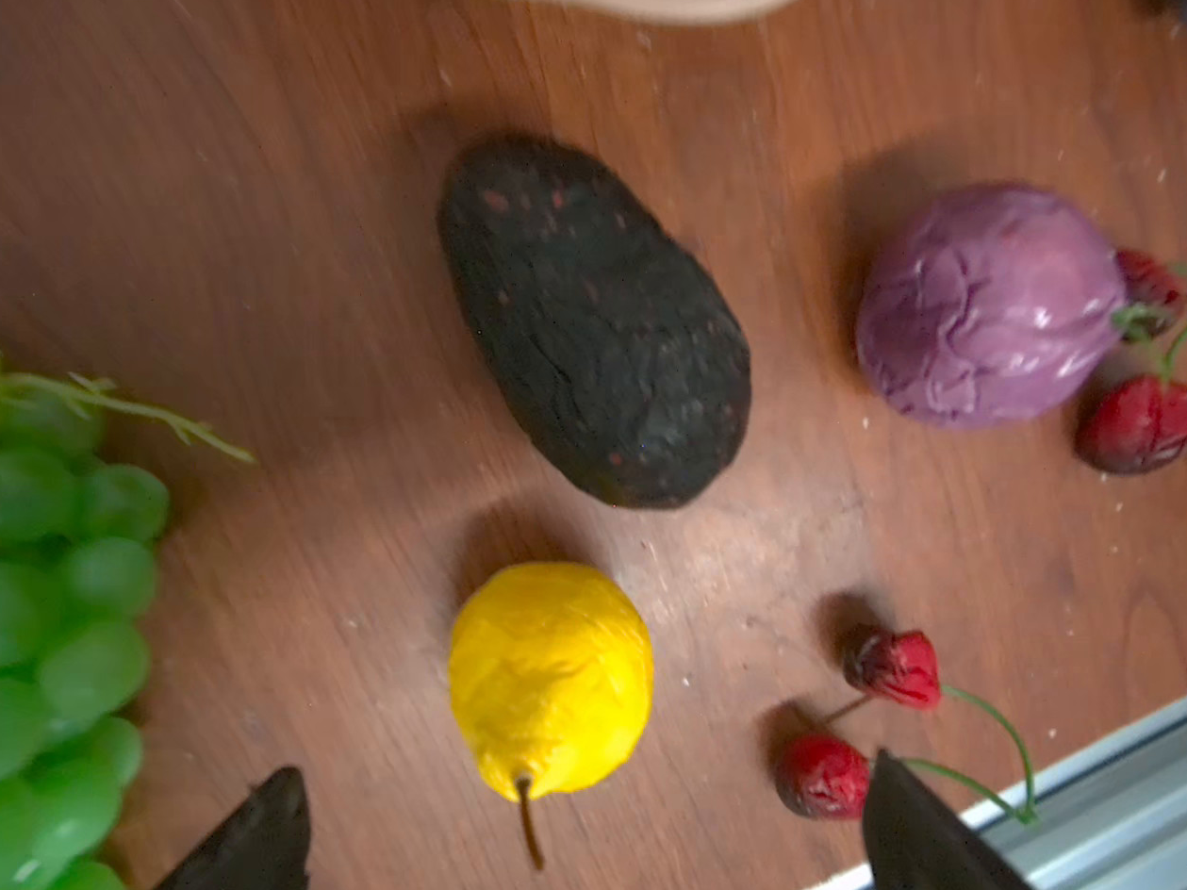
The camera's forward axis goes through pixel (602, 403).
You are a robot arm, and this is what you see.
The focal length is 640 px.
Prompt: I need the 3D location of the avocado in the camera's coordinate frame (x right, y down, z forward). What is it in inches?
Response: [0.0, -0.8, 5.1]

